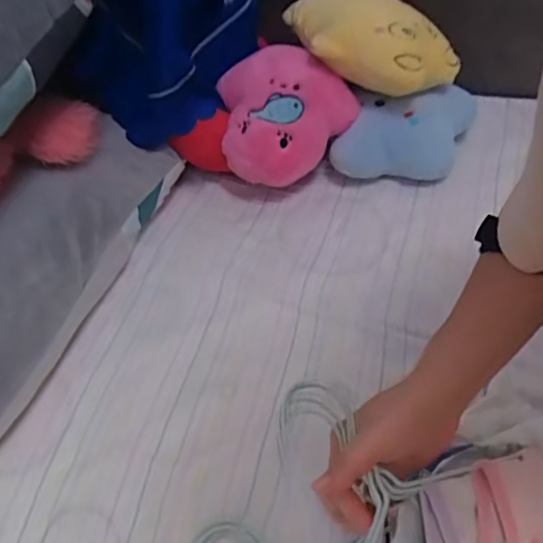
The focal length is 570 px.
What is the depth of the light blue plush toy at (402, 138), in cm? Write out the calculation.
Opposite edges: (330, 162), (475, 100)
Real size: about 21.3 cm
Size in pixels = sqrt((475 - 330)^2 + (162 - 100)^2) = 158 px
Distance = focal length * real size / size in pixels = 570 * 21.3 / 158 = 76.8 cm
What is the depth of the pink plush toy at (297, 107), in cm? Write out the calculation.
Opposite edges: (319, 60), (229, 168)
Real size: about 18.4 cm
Size in pixels = sqrt((319 - 229)^2 + (168 - 60)^2) = 141 px
Distance = focal length * real size / size in pixels = 570 * 18.4 / 141 = 74.4 cm
